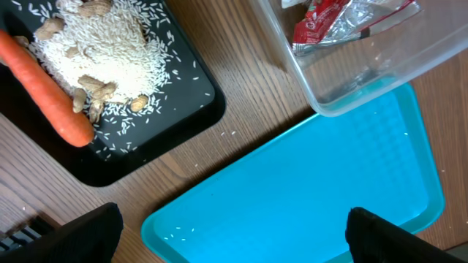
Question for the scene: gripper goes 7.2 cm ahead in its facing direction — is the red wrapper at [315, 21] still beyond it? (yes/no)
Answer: yes
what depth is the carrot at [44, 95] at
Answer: about 23.1 cm
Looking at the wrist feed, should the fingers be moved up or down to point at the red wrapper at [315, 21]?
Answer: up
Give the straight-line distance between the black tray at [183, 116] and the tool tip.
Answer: about 20.4 cm
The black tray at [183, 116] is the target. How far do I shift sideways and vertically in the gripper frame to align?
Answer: left by 6.1 cm, down by 3.6 cm
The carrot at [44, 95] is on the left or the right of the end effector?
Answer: left
